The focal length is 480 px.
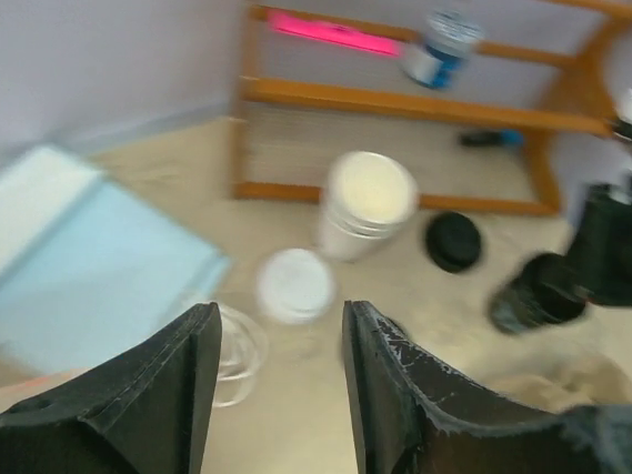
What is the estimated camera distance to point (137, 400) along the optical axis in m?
0.079

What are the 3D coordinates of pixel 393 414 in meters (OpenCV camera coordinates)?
(0.015, 0.034, 0.093)

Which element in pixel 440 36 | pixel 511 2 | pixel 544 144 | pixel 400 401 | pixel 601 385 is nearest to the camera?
pixel 400 401

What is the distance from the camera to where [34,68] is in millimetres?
494

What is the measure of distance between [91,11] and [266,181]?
280 millimetres

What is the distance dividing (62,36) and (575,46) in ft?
2.199

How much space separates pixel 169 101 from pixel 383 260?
0.360 m

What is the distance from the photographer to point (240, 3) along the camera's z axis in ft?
1.858

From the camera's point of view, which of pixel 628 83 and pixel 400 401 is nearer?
pixel 400 401

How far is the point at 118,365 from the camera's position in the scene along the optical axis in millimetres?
94

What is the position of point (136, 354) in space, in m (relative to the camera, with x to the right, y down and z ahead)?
(-0.038, 0.025, 0.099)

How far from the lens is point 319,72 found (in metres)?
0.614

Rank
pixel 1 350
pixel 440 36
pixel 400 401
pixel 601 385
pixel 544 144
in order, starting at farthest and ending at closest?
pixel 544 144, pixel 601 385, pixel 440 36, pixel 1 350, pixel 400 401

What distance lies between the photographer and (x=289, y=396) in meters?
0.525

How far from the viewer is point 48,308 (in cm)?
48.8

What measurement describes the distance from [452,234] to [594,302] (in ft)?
0.877

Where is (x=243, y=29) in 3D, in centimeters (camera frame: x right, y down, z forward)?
(-8.0, -23.0, 52.2)

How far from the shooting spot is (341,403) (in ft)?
1.758

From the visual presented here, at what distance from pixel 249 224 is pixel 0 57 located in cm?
31.7

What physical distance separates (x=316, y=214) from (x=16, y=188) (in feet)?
1.184

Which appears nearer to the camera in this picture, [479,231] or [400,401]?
[400,401]

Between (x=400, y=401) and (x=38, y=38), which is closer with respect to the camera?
(x=400, y=401)

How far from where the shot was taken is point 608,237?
0.381 meters
